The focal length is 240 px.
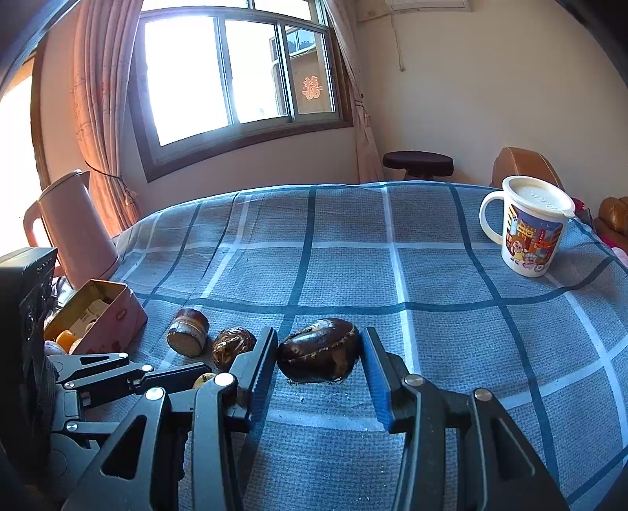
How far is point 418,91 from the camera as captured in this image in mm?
1618

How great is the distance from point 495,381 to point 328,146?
79.93 inches

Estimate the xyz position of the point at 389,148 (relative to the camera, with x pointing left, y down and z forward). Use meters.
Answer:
(-0.738, -1.228, 2.132)

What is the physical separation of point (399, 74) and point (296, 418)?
2.569m

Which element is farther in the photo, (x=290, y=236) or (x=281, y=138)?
(x=281, y=138)

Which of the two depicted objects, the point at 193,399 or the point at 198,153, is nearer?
the point at 193,399

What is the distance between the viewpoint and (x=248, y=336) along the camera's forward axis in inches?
6.98

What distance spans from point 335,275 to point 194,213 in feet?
0.927

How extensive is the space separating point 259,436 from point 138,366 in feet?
0.307

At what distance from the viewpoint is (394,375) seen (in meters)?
0.079

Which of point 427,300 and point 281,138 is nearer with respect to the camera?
point 427,300

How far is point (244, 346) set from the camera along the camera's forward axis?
0.170m

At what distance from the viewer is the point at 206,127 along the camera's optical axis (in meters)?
1.115

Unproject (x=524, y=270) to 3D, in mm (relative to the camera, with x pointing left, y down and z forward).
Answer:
(-240, -1, 202)

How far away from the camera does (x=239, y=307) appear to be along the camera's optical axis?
9.21 inches

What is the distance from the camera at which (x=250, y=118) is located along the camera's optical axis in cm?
131.8

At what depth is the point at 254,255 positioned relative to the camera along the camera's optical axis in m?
0.302

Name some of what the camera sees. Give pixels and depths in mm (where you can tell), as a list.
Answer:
- dark stool (418, 161): 1588 mm
- box (106, 314)
- lidded cartoon mug (530, 228)
- large dark oval fruit (319, 349): 99 mm
- pink kettle (74, 228)
